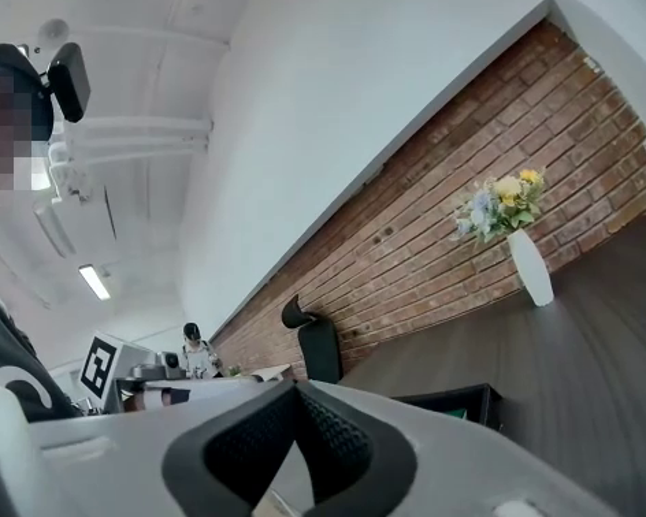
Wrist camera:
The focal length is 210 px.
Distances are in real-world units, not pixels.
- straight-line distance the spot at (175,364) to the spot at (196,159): 222.1 cm.
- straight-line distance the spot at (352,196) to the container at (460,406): 85.7 cm.
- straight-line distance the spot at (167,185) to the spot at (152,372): 256.3 cm.
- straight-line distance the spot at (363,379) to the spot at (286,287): 86.5 cm.
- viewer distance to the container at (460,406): 22.4 cm.
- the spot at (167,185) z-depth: 192.5 cm.
